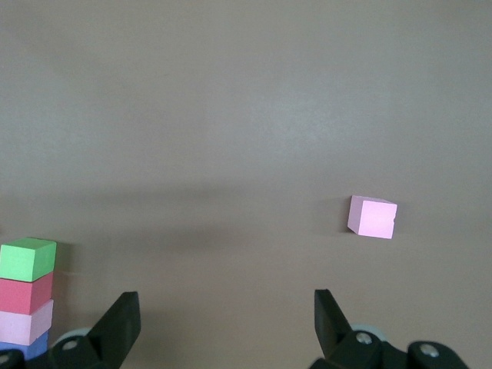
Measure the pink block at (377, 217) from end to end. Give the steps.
Real size ≈ 7.6 cm
Opposite edges: (349, 213), (394, 220)
Size in the image = √((394 - 349)² + (220 - 213)²) = 46 px
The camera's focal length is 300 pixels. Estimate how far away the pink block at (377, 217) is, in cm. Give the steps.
Distance from the camera = focal length × real size / size in the image = 300 × 7.6 / 46 = 49.6 cm
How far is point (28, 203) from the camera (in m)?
0.568
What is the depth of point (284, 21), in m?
0.526
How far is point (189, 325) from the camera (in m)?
0.593
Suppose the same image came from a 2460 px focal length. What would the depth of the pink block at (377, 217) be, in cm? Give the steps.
Distance from the camera = focal length × real size / size in the image = 2460 × 7.6 / 46 = 406.4 cm
